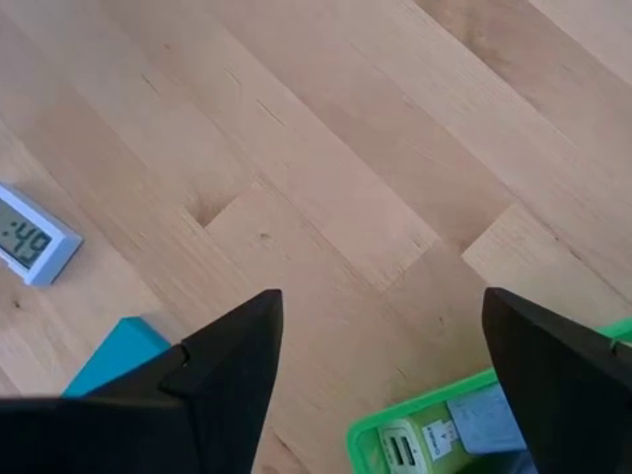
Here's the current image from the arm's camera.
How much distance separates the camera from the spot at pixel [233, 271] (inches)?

About 9.9 inches

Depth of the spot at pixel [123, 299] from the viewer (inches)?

About 10.2 inches

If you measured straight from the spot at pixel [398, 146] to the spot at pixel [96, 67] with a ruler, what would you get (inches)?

About 7.8 inches

